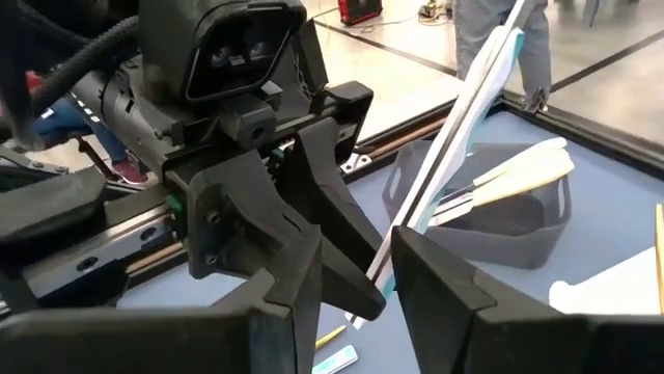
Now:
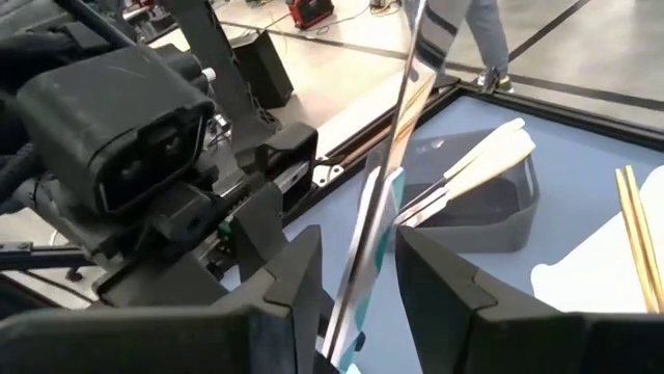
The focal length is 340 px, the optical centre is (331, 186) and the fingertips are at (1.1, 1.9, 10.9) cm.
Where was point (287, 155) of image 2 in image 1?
[339, 113]
